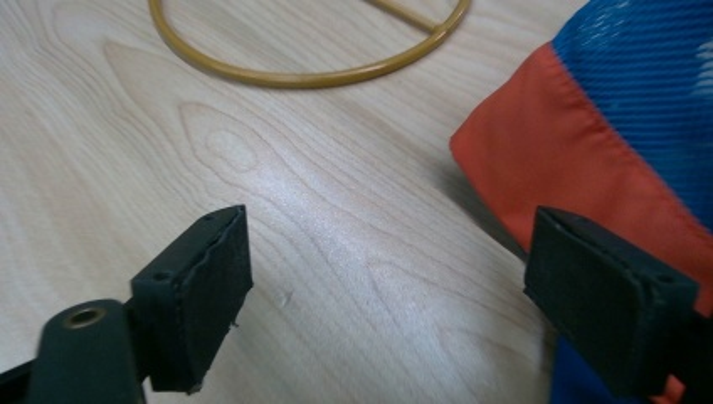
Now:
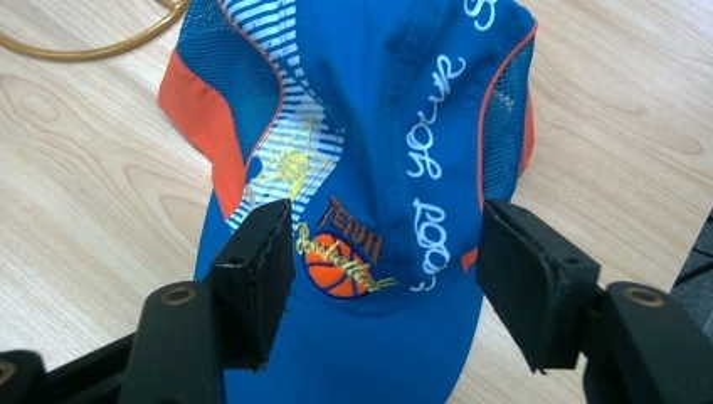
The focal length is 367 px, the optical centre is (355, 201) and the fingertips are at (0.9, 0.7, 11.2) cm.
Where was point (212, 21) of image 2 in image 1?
out of view
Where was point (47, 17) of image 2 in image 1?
[257, 35]
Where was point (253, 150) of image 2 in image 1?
out of view
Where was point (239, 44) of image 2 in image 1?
out of view
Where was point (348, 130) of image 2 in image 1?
out of view
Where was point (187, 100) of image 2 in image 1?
[534, 145]
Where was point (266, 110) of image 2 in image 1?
out of view
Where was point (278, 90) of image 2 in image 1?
out of view
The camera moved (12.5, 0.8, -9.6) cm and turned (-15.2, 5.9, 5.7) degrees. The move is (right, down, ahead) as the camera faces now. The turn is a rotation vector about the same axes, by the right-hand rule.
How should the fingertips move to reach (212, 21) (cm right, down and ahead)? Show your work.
In image 1: out of view, so can't triangulate
Depth ≈ 16.5 cm
Right of the camera = (x - centre x) × depth / focal length = (212 - 355) × 16.5 / 367 = -6.4 cm
Down from the camera = (y - centre y) × depth / focal length = (21 - 201) × 16.5 / 367 = -8.1 cm
From the fingertips = (right, down, depth) - fingertips = (-6.4, -8.1, 16.5) - (0.9, 0.7, 11.2) = (-7.3, -8.8, 5.3) cm
Between the fingers? no
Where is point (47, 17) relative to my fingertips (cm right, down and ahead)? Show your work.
In image 1: (257, 35)
Lens distortion: small
Corrected for the turn = (257, 35) rotated by (15.2, -5.9, -5.7) degrees = (167, -96)
Shift in x = 167 - 47 = 120 px
Pixels from centre = 167 - 355 = -188 px
Depth = (focal length × move right - pixels from centre × move ahead) / shift = (367 × 12.5 - (-188) × (-9.6)) / 120 = (4587.5 - 1804.8) / 120 = 2782.7 / 120 = 23.2 cm
Right of the camera = (x - centre x) × depth / focal length = (47 - 355) × 23.2 / 367 = -19.5 cm
Down from the camera = (y - centre y) × depth / focal length = (17 - 201) × 23.2 / 367 = -11.6 cm
From the fingertips = (right, down, depth) - fingertips = (-19.5, -11.6, 23.2) - (0.9, 0.7, 11.2) = (-20.4, -12.3, 12.0) cm
Between the fingers? no
